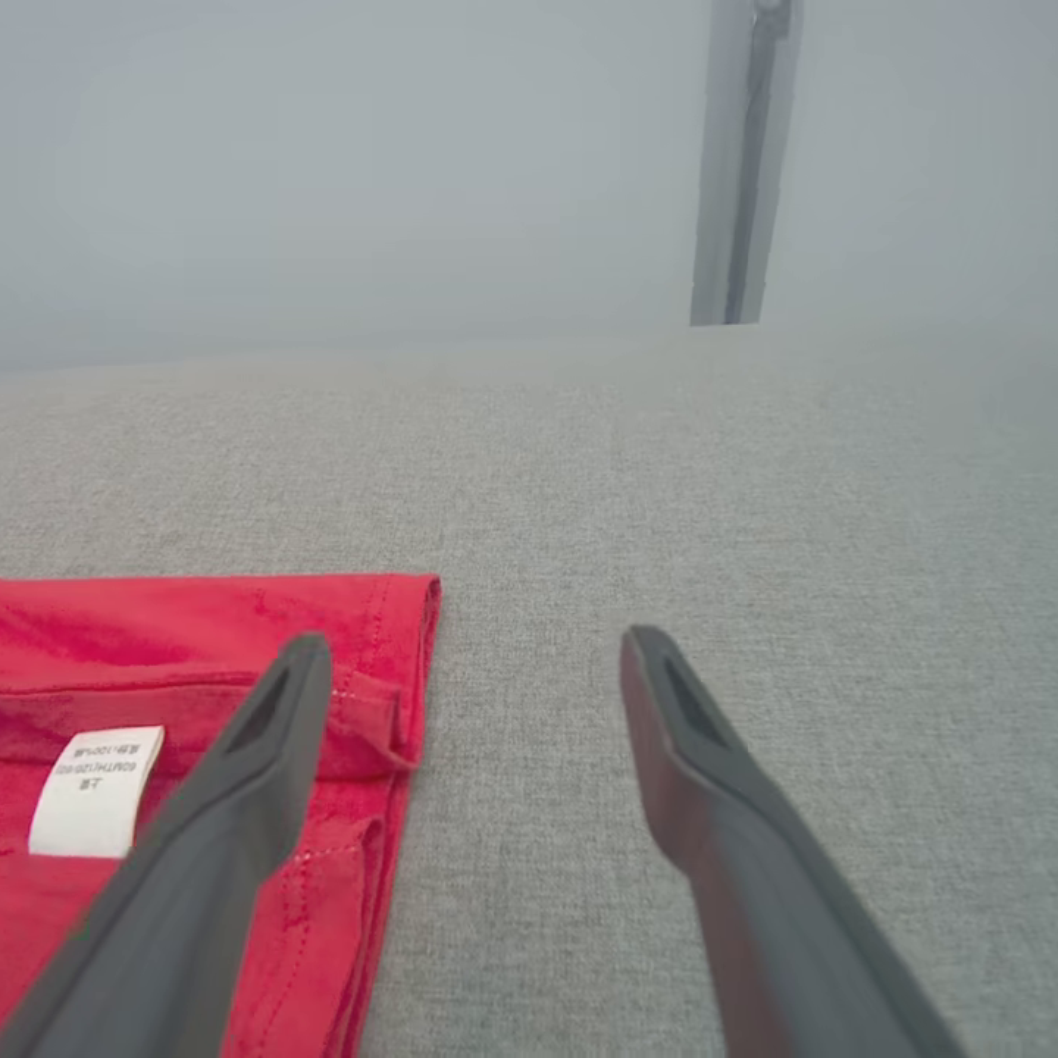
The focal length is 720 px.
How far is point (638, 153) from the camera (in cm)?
60.3
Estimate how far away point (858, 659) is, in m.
0.198
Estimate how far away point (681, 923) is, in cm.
15.4
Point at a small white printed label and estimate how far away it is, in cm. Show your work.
Position in the image: (84, 810)
Opposite edges: (75, 855), (112, 730)
Apparent size = sqrt((112 - 75)**2 + (855 - 730)**2) = 130 px
True size ~ 2.9 cm
Distance from the camera = focal length * true size / apparent size = 720 * 2.9 / 130 = 16.1 cm
